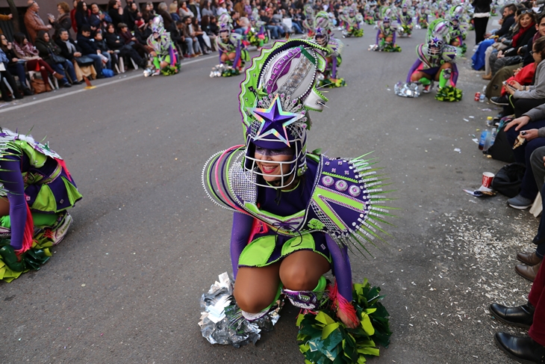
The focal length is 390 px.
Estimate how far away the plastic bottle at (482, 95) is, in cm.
703.5
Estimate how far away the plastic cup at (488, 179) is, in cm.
390.6
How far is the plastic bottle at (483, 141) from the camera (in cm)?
489.8
